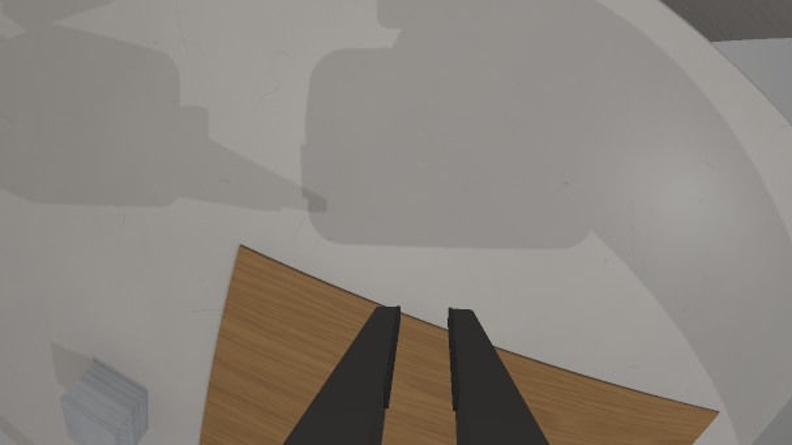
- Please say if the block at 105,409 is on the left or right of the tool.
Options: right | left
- left
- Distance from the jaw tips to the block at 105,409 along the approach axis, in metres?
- 0.028 metres
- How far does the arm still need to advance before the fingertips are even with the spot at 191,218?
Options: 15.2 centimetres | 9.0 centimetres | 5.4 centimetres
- 5.4 centimetres
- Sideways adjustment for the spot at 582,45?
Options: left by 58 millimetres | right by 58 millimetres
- right by 58 millimetres
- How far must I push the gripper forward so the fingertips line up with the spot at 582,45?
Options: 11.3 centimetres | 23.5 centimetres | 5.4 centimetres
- 5.4 centimetres
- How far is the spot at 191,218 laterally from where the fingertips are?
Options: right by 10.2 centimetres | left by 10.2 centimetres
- left by 10.2 centimetres
